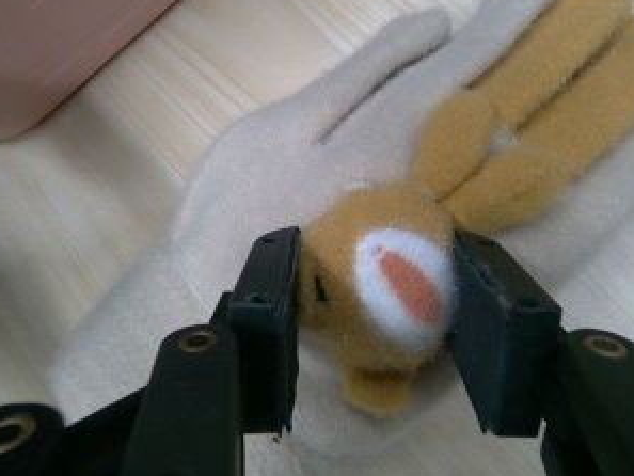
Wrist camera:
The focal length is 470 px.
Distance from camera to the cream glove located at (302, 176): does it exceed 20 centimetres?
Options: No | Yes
No
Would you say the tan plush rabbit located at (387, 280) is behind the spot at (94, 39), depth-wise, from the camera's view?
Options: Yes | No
No
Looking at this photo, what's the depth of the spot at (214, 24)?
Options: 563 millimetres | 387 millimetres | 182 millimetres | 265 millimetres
182 millimetres
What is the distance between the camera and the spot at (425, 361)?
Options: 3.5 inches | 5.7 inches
3.5 inches
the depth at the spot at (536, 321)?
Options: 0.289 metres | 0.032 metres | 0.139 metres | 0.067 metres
0.067 metres
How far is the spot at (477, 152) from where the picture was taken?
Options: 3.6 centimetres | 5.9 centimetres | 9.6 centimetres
9.6 centimetres
